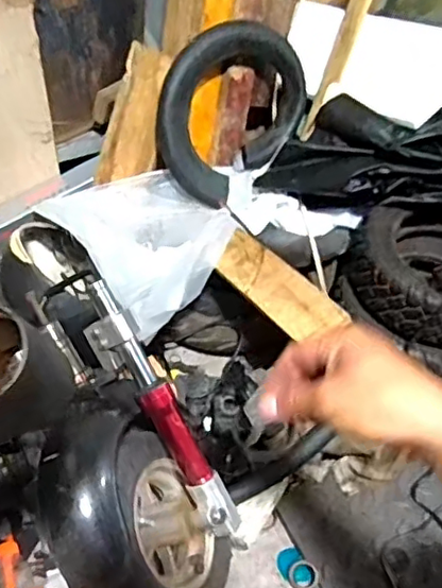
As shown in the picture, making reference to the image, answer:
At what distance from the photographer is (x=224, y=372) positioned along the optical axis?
1.027 metres

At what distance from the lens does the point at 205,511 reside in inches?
28.68

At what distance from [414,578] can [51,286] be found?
621 mm

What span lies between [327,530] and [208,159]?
1.910 feet

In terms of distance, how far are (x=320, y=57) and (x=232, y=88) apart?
183mm

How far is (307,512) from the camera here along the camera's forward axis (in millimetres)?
882

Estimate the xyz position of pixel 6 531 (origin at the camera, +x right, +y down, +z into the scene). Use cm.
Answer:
(-30.3, 33.7, 81.5)

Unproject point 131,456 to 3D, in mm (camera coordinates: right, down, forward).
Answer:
(-108, 196, 719)

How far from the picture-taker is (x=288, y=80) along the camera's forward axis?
99.3cm

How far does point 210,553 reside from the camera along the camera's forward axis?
77.9 centimetres

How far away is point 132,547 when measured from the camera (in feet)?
2.119

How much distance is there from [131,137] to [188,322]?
297 millimetres

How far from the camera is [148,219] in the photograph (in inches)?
39.32

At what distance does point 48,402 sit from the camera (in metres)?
0.323

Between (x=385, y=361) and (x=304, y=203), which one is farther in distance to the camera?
(x=304, y=203)

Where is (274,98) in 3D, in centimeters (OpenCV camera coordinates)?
(7.5, -30.5, 108.9)

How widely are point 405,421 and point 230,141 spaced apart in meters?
0.690

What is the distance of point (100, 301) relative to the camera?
70.7cm

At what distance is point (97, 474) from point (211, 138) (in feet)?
1.881
